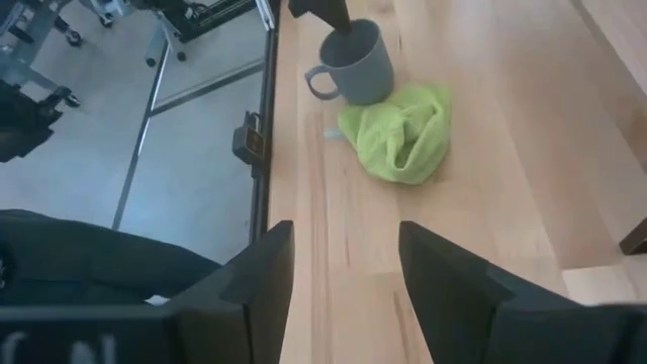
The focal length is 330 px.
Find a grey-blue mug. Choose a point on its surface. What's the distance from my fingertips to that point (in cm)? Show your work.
Where the fingertips would meet: at (354, 237), depth ~ 10.9 cm
Grey-blue mug: at (354, 56), depth ~ 46.6 cm
Forward = object depth - fingertip depth = 46.6 - 10.9 = 35.7 cm
Right of the fingertips ~ 3.5 cm
Down from the fingertips ~ -19.6 cm
Total distance = sqrt(forward**2 + right**2 + down**2) = sqrt(35.7**2 + 3.5**2 + (-19.6)**2) = 40.9 cm
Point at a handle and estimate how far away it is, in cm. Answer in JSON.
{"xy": [319, 70], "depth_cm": 47.9}
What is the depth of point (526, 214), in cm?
34.0
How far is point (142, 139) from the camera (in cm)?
241.1
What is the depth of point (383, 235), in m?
0.399
